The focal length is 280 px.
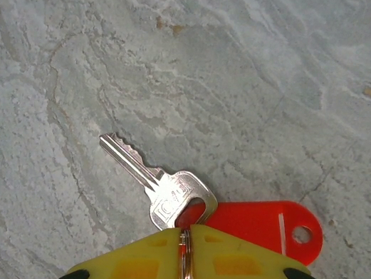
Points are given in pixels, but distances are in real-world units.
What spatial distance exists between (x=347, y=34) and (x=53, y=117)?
11.5cm

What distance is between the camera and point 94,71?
11.2 cm

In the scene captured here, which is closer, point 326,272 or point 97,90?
point 326,272

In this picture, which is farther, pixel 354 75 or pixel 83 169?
pixel 83 169

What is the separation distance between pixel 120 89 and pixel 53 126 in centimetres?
3.6

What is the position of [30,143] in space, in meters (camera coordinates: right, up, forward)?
(-0.070, -0.002, 0.123)

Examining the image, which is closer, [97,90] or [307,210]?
[307,210]

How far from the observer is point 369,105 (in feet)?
0.276

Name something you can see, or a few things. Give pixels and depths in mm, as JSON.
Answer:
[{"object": "counter", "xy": [253, 70], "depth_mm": 94}, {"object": "key", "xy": [157, 180], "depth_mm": 105}]

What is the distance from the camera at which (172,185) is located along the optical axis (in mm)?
103

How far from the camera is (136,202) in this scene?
10.9 centimetres

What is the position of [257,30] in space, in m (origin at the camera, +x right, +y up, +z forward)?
(0.024, 0.037, 0.093)

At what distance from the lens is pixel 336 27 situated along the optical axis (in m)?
0.086

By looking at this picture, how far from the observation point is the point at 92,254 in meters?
0.116

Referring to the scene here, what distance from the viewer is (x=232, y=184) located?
0.097 meters

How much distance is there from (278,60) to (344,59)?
20mm

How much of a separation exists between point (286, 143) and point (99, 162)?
0.235ft

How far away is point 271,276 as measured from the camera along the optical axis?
6.1cm
